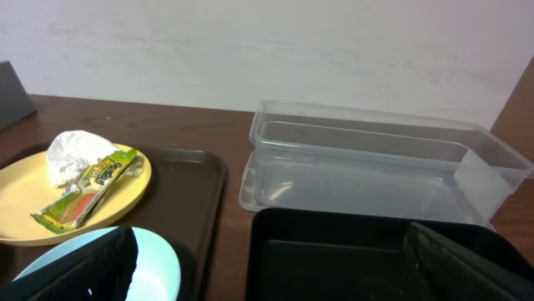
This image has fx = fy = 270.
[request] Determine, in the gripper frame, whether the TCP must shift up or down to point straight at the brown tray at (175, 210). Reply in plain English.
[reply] You'd move down.
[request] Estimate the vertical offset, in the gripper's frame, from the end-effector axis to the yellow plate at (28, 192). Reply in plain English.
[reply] You'd move 0.11 m down.
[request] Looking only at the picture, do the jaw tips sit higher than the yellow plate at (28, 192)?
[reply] No.
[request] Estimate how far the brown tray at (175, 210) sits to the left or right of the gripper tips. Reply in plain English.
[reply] Should be 0.11 m left.
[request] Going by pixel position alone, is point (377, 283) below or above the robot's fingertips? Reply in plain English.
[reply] In the frame, point (377, 283) is below the robot's fingertips.
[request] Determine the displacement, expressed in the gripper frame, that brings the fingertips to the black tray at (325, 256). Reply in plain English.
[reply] The gripper should go 0.07 m right, 0.15 m down and 0.15 m forward.
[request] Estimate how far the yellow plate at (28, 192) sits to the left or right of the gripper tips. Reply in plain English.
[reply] Should be 0.29 m left.
